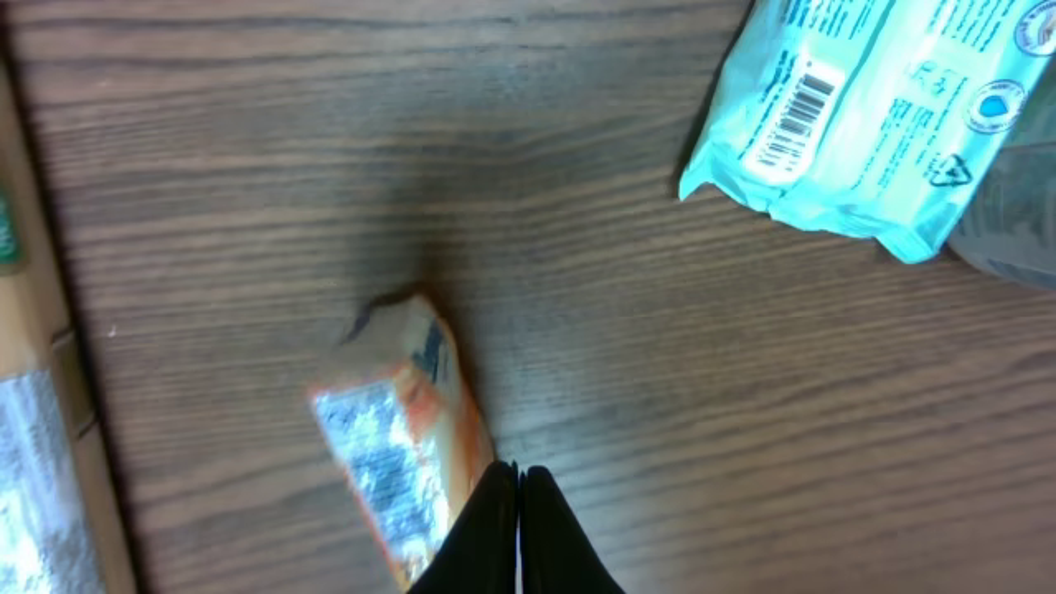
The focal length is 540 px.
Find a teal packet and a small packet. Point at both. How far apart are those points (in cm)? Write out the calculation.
Teal packet: at (875, 89), depth ≈ 13.3 cm
Small packet: at (393, 410), depth ≈ 11.7 cm
Gap across the image ≈ 14.0 cm
Depth gap = 13.3 - 11.7 = 1.6 cm
Straight-line distance = √(gap across the image² + depth gap²) = √(14.0² + 1.6²) = 14.1 cm
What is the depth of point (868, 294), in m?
0.17
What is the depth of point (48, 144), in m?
0.14
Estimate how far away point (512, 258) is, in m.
0.16
